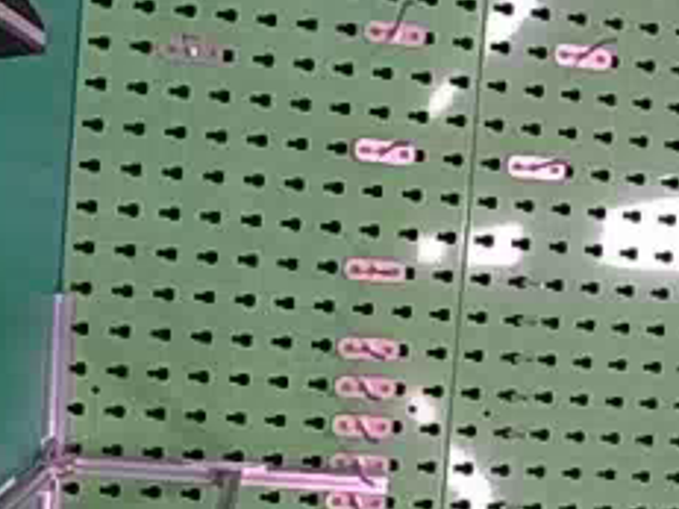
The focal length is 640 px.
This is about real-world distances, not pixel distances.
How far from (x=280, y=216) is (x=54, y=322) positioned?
0.30m

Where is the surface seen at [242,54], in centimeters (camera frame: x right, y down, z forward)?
(-12.0, -24.8, 80.3)

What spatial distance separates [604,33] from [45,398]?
2.781 ft

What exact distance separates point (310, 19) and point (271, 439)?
1.751 ft

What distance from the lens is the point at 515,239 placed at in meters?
0.84

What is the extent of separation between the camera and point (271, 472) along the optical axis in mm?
783

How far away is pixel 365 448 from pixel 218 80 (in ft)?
1.65

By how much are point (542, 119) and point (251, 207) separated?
0.40 meters

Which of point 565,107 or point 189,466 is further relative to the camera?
point 565,107

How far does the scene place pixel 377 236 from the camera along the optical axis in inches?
32.29

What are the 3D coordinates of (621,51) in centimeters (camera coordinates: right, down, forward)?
(37.5, -26.8, 84.6)

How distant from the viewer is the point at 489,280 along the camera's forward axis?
829 millimetres

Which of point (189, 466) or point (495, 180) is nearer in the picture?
point (189, 466)

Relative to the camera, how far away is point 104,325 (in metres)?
0.78

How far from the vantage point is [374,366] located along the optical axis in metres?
0.81

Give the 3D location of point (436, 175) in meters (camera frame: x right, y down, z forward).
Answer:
(0.126, -0.101, 0.822)

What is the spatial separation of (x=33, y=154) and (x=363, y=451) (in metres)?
0.52

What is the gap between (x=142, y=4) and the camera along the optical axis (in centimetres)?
80.1

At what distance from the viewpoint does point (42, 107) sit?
0.70 meters

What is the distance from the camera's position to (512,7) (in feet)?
2.74
